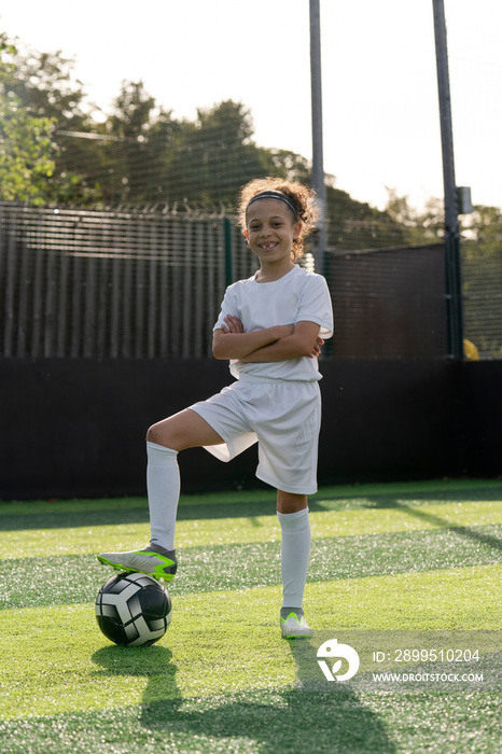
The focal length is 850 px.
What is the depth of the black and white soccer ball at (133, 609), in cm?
308.8
